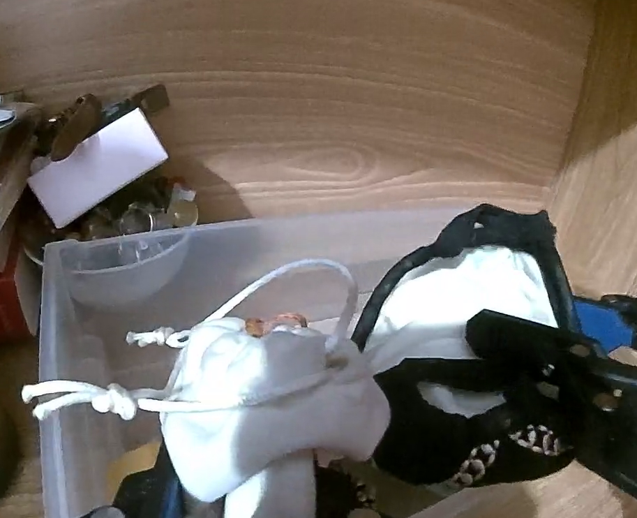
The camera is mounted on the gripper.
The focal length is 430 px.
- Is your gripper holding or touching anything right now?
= The black gripper at the right seems to be touching or gripping the black-and-white fabric item.
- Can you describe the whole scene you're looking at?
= A translucent plastic bin sits against wood-grain panels, with a white drawstring pouch and a black-and-white fabric item in or over it. To the left is a clutter of small objects, including a white box-like item and something red. Black gripper parts reach in from the right.
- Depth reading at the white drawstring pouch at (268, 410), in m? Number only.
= 0.084
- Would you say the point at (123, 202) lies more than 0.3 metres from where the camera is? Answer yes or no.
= No.
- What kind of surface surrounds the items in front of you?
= Light brown wood-grain panels
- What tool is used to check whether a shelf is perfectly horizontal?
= A spirit level
